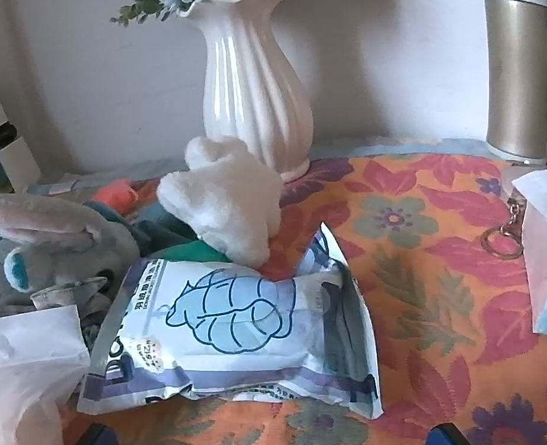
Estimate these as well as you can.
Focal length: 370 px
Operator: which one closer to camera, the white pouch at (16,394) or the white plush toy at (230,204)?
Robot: The white pouch is closest.
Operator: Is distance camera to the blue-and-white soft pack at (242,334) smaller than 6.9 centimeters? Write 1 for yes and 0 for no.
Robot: 0
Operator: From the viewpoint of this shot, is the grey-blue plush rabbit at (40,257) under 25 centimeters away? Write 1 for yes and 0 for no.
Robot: 1
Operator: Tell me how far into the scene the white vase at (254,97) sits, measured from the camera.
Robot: Around 27.7 centimeters.
